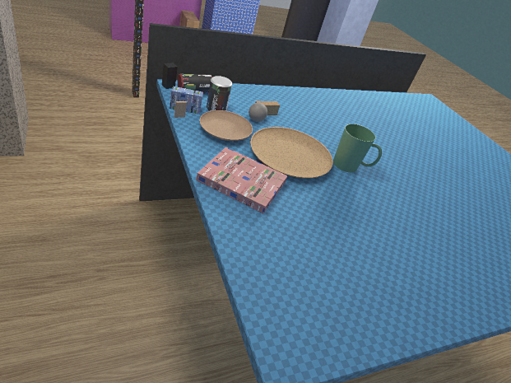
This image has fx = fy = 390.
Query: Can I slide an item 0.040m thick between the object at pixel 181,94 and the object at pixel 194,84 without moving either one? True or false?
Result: True.
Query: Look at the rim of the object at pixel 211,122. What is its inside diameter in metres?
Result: 0.171m.
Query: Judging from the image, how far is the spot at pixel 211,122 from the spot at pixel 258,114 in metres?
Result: 0.168m.
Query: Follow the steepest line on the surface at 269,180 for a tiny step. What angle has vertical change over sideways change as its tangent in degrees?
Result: 0 deg.
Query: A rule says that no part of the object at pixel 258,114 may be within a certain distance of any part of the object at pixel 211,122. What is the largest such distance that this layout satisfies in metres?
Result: 0.030m.
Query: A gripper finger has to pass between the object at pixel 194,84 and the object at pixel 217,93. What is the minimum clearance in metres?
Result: 0.054m.
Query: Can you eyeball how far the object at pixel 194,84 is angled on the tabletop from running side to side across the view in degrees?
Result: 23 deg.
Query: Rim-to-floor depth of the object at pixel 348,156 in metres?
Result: 0.121m.
